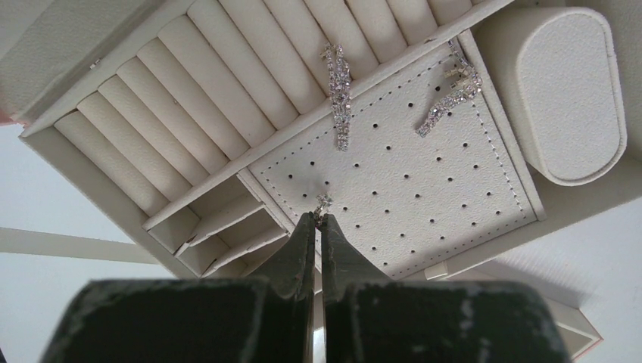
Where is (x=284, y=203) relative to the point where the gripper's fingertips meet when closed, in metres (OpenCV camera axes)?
(-0.017, -0.008, 0.008)

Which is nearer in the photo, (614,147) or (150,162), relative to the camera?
(614,147)

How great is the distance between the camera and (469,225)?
15.9 cm

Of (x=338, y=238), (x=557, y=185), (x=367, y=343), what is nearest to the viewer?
(x=367, y=343)

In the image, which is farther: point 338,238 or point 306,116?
point 306,116

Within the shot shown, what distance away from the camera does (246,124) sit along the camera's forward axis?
0.15m

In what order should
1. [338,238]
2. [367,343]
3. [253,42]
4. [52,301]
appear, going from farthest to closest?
1. [52,301]
2. [253,42]
3. [338,238]
4. [367,343]

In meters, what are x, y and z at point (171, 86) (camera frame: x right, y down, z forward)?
(-0.065, -0.042, 0.140)

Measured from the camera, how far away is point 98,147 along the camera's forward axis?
0.15 meters

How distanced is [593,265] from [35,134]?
380mm

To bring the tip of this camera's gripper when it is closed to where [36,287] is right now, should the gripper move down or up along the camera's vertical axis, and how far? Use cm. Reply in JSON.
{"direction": "down", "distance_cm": 8.2}

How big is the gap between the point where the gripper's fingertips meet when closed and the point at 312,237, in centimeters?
3.8

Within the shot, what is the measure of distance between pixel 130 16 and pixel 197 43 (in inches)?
0.96

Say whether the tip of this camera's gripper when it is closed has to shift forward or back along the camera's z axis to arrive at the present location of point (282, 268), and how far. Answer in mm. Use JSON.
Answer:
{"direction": "back", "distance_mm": 65}

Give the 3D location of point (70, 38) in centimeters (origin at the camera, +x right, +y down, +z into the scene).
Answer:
(-9.4, -5.4, 12.0)

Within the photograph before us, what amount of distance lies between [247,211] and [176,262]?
50 millimetres

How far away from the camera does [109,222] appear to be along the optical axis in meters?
0.27

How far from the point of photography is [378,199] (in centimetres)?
15.5

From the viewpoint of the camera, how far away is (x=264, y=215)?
19.0 cm

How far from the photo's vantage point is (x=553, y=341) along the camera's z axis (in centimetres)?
3.0

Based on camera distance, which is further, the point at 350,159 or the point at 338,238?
the point at 350,159

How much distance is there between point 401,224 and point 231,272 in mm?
105

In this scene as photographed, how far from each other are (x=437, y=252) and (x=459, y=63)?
9.3 cm

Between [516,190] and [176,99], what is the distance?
0.523ft

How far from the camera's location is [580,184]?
13.6 cm

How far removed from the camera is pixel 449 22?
12.3 cm

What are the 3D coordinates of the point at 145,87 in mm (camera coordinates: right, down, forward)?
(-77, -41, 140)
